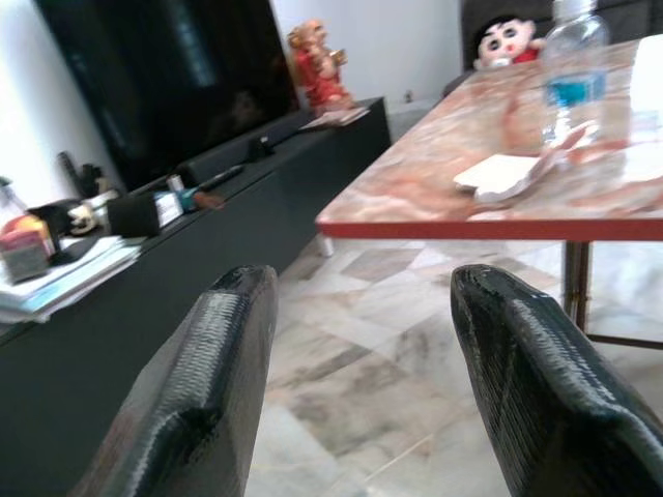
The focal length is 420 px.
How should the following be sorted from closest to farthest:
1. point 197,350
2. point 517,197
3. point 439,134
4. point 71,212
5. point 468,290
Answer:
1. point 197,350
2. point 468,290
3. point 517,197
4. point 439,134
5. point 71,212

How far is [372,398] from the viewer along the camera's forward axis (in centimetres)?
110.4

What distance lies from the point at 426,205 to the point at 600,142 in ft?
0.618

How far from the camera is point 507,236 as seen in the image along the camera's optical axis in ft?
1.119

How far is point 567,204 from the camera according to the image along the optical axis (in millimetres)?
315

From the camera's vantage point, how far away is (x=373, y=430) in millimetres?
1017

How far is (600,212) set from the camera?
302mm

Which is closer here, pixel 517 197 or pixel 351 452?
pixel 517 197

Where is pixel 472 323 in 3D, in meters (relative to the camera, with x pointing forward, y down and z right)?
(0.087, 0.016, 0.029)

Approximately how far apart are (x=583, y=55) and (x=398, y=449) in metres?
0.861

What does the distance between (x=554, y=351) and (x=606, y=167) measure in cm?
36.4

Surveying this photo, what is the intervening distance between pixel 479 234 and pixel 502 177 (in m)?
0.055

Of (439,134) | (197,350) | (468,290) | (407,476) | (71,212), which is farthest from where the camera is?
(71,212)

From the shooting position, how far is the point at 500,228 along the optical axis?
1.105ft

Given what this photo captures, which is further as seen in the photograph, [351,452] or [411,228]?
[351,452]

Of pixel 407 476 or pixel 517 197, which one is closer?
pixel 517 197

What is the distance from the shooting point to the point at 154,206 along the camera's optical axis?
0.968 meters

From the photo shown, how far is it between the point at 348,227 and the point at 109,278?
66.8 centimetres

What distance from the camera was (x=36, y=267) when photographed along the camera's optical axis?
79.2 cm

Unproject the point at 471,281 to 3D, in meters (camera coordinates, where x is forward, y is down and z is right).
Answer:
(0.088, 0.007, 0.029)

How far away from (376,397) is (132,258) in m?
0.691

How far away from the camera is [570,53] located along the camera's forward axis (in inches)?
15.35

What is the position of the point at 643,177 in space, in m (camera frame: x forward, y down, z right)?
(0.322, -0.053, 0.240)
